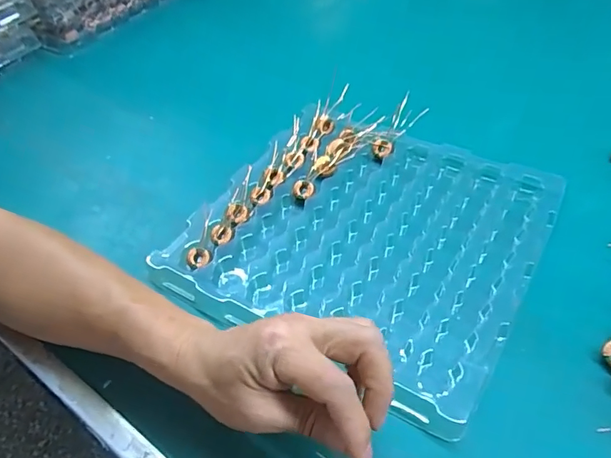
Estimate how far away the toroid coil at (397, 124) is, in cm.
50.7
